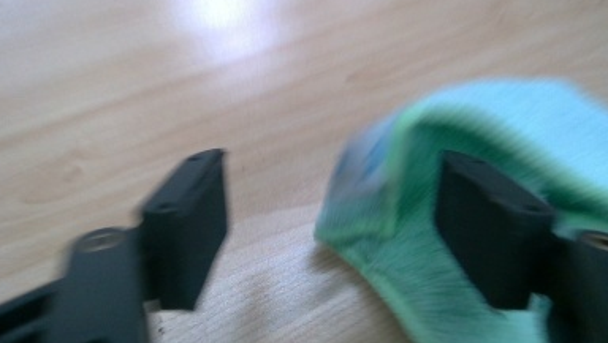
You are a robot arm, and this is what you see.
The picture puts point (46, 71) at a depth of two hundred twenty-one millimetres.
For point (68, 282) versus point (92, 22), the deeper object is point (92, 22).
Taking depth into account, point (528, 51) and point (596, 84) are forty-eight millimetres apart.
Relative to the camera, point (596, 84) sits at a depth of two hundred twenty-seven millimetres.
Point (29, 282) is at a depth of one hundred fifty-three millimetres.
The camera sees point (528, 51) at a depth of two hundred forty-three millimetres.
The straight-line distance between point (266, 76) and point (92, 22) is one hundred thirty-six millimetres.
